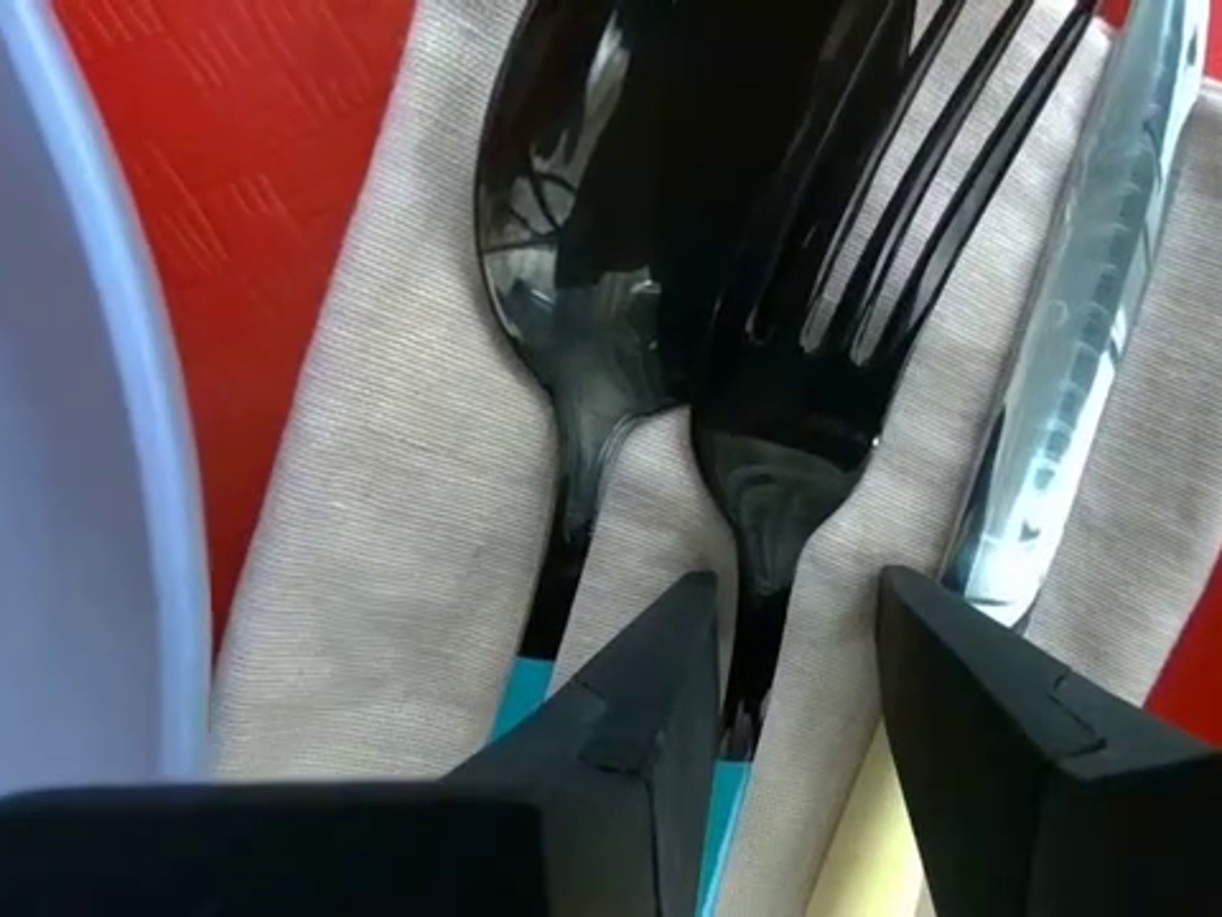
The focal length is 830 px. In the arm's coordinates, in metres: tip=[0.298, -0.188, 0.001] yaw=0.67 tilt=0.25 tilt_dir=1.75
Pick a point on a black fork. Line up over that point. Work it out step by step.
Black fork: at (782, 469)
Going straight down, the gripper lands at: (791, 599)
Error right in the image ≈ -0.003 m
Error up in the image ≈ 0.017 m
Image right, in the arm's axes = (cos(yaw), sin(yaw)) = (cos(0.67), sin(0.67)) = (0.784, 0.621)
Image up, in the arm's axes = (-sin(yaw), cos(yaw)) = (-0.621, 0.784)
Move = error right × image right + error up × image up = -0.003 × (0.784, 0.621) + 0.017 × (-0.621, 0.784) = (-0.013, 0.011) m
Goal = tip + move = (0.298, -0.188) + (-0.013, 0.011) = (0.285, -0.177) m
Length of the move = √((-0.013)² + 0.011²) = 0.017 m
Lined up before moving (within 0.02 m)? 0.017 < 0.02, so yes
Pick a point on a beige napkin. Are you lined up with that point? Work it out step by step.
Beige napkin: at (370, 510)
Going straight down, the gripper lands at: (791, 599)
Error right in the image ≈ -0.051 m
Error up in the image ≈ 0.013 m
Image right, in the arm's axes = (cos(yaw), sin(yaw)) = (cos(0.67), sin(0.67)) = (0.784, 0.621)
Image up, in the arm's axes = (-sin(yaw), cos(yaw)) = (-0.621, 0.784)
Move = error right × image right + error up × image up = -0.051 × (0.784, 0.621) + 0.013 × (-0.621, 0.784) = (-0.048, -0.021) m
Goal = tip + move = (0.298, -0.188) + (-0.048, -0.021) = (0.250, -0.209) m
Length of the move = √((-0.048)² + (-0.021)²) = 0.052 m
Lined up (within 0.02 m)? 0.052 ≥ 0.02, so no
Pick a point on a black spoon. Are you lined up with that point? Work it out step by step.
Black spoon: at (574, 230)
Going straight down, the gripper lands at: (791, 599)
Error right in the image ≈ -0.027 m
Error up in the image ≈ 0.046 m
Image right, in the arm's axes = (cos(yaw), sin(yaw)) = (cos(0.67), sin(0.67)) = (0.784, 0.621)
Image up, in the arm's axes = (-sin(yaw), cos(yaw)) = (-0.621, 0.784)
Move = error right × image right + error up × image up = -0.027 × (0.784, 0.621) + 0.046 × (-0.621, 0.784) = (-0.050, 0.019) m
Goal = tip + move = (0.298, -0.188) + (-0.050, 0.019) = (0.248, -0.169) m
Length of the move = √((-0.050)² + 0.019²) = 0.053 m
Lined up (within 0.02 m)? 0.053 ≥ 0.02, so no
